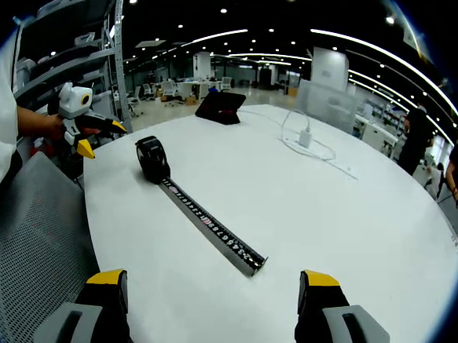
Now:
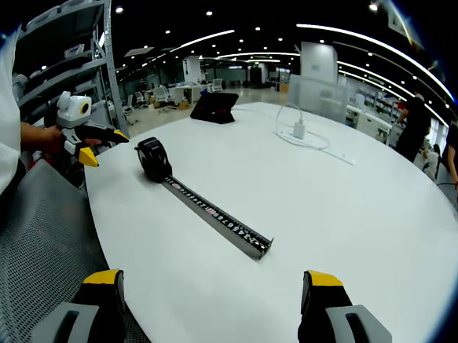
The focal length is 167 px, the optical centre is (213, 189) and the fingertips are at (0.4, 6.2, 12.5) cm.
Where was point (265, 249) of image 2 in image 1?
[258, 267]
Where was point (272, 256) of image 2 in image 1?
[265, 274]
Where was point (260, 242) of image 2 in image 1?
[254, 259]
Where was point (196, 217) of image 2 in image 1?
[191, 224]
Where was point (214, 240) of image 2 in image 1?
[208, 251]
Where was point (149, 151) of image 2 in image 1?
[148, 151]
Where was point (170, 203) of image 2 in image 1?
[165, 206]
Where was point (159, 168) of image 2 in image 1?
[157, 169]
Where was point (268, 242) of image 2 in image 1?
[262, 260]
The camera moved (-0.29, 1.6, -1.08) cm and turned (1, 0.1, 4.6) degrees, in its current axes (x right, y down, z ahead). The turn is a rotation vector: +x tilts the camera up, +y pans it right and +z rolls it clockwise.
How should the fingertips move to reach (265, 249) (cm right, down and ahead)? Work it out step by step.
In image 1: (258, 267)
Lens distortion: too large to triangulate
Estimated depth ~ 18.2 cm
Right of the camera ~ 6.1 cm
Down from the camera ~ 7.1 cm
From the fingertips = (right, down, depth) - fingertips = (6.1, 7.1, 18.2) - (0.4, 6.2, 12.5) = (5.7, 0.9, 5.7) cm
Between the fingers? no
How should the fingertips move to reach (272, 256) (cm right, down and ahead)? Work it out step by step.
In image 1: (265, 274)
Lens distortion: too large to triangulate
Estimated depth ~ 18.1 cm
Right of the camera ~ 7.1 cm
Down from the camera ~ 8.0 cm
From the fingertips = (right, down, depth) - fingertips = (7.1, 8.0, 18.1) - (0.4, 6.2, 12.5) = (6.7, 1.8, 5.6) cm
Between the fingers? no
